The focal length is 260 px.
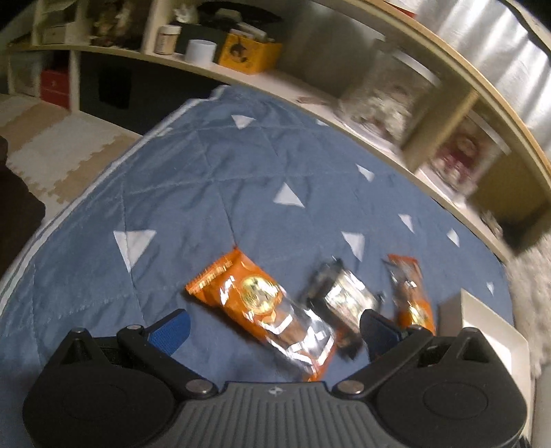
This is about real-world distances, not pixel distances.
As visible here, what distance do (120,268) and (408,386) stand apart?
21.0cm

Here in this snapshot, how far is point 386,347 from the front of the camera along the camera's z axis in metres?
0.105

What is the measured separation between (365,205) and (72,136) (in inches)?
32.22

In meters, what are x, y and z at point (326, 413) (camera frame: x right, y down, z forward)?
(0.012, 0.037, 0.050)

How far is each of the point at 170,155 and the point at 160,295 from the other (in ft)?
0.564

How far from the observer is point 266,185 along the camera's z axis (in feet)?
0.985

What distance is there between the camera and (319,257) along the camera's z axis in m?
0.281

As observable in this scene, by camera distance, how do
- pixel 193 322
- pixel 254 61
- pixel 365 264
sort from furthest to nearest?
1. pixel 254 61
2. pixel 365 264
3. pixel 193 322

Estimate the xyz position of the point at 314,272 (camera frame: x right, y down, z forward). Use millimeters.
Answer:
(43, 22, 269)

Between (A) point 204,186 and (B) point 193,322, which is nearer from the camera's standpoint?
(B) point 193,322

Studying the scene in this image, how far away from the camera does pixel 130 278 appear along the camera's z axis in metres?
0.185

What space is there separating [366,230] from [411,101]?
1.157 feet

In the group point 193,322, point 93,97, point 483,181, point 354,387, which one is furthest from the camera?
point 483,181

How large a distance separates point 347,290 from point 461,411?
20.0cm

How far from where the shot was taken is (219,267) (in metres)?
0.207

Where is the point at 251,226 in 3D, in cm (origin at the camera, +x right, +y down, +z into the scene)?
(-2.4, -2.6, 26.2)

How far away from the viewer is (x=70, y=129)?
0.550 meters

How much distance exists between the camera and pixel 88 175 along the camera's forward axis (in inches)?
19.61

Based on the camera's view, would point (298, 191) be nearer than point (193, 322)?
No

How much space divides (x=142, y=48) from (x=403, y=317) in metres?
0.767

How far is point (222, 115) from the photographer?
13.79 inches

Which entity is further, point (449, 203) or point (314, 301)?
point (449, 203)

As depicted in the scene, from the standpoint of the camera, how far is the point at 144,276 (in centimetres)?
19.1
